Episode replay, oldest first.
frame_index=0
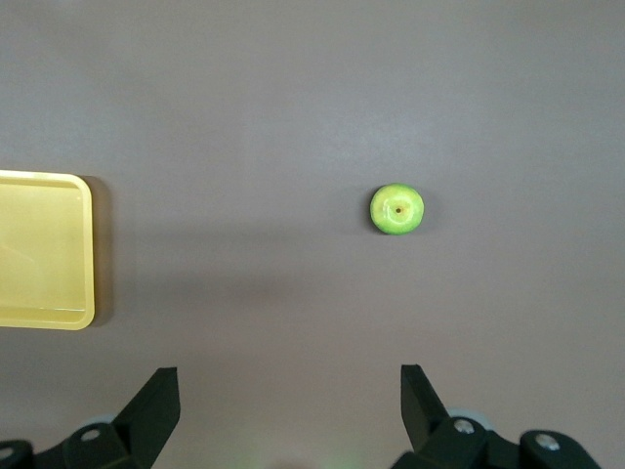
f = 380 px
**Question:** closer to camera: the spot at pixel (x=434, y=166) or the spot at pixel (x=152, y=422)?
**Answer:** the spot at pixel (x=152, y=422)

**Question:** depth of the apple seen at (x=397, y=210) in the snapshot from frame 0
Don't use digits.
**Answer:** fifty-eight centimetres

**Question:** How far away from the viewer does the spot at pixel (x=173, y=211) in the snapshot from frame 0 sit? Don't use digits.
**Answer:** sixty-four centimetres

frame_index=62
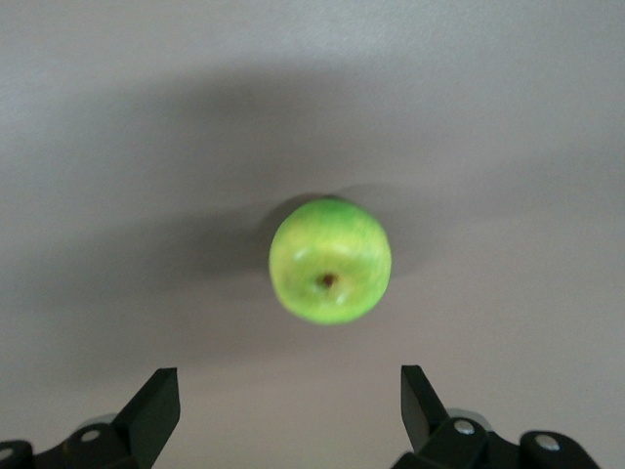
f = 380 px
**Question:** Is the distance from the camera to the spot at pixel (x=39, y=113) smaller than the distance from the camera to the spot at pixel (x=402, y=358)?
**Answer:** yes

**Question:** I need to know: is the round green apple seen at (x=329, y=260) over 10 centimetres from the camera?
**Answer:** yes

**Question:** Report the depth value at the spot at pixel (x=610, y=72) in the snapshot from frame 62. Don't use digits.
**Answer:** twenty-five centimetres

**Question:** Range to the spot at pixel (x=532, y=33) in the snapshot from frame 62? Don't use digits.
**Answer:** twenty-four centimetres

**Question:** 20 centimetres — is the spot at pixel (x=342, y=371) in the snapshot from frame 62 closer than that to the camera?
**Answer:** no

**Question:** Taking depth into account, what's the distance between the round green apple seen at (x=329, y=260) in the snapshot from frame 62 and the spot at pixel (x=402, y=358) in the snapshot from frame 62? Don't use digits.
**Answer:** sixteen centimetres

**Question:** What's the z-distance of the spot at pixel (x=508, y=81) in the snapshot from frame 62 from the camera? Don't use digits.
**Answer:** twenty-five centimetres

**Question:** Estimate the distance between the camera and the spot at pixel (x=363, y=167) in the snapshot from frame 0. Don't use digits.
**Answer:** sixty-three centimetres

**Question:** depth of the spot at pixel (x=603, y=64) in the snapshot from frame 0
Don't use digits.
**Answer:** sixty centimetres

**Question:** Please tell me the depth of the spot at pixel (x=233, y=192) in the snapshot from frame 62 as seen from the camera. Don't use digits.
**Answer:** twenty-eight centimetres

